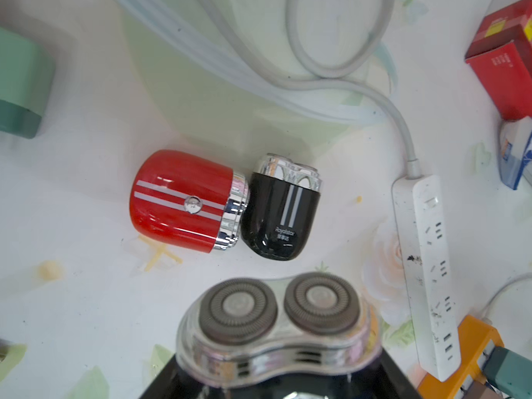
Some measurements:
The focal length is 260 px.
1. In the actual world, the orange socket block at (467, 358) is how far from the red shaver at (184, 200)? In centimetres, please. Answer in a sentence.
The orange socket block and the red shaver at (184, 200) are 36.4cm apart.
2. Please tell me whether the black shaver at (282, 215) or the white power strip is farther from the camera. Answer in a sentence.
Comparing the white power strip and the black shaver at (282, 215), the more distant object is the white power strip.
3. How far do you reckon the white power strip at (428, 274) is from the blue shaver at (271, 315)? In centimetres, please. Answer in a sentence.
From the white power strip to the blue shaver at (271, 315) it is 25.3cm.
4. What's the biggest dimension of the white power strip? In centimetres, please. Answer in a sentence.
The longest side of the white power strip is approximately 22.0cm.
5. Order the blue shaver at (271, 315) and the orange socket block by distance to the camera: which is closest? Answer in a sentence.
Of the blue shaver at (271, 315) and the orange socket block, nearest the camera position is the blue shaver.
